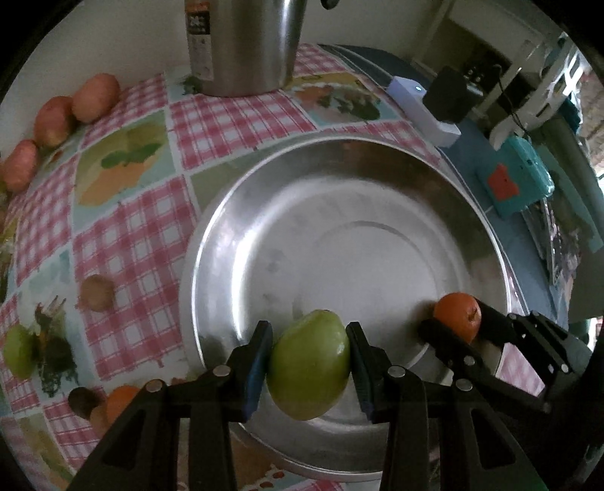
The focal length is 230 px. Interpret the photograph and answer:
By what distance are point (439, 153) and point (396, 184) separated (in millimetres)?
112

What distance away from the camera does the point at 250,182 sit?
0.423ft

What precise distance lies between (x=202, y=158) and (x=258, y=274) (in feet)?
0.356

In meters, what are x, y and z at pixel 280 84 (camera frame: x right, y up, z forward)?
(-0.029, 0.204, 0.200)

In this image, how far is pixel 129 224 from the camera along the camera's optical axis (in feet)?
0.448

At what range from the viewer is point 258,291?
0.138 metres

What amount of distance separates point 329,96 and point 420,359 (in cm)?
27.2

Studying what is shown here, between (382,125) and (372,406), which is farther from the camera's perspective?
(382,125)

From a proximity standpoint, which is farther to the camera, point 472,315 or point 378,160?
point 378,160

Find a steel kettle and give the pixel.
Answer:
[242,45]

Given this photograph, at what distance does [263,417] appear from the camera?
0.336ft

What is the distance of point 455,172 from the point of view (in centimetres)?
21.1

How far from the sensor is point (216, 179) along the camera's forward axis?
157 millimetres

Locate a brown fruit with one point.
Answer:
[96,293]

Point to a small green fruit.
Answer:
(17, 353)

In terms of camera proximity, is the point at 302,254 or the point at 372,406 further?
the point at 302,254

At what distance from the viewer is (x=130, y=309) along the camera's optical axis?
122 mm

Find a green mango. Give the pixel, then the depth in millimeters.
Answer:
(308, 368), 87 millimeters

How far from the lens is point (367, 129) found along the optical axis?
20.1 cm

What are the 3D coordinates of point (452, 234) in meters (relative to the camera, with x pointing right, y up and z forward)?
(0.126, 0.027, 0.169)

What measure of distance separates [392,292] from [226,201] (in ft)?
0.407

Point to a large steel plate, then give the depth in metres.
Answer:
(242, 212), 0.132 metres
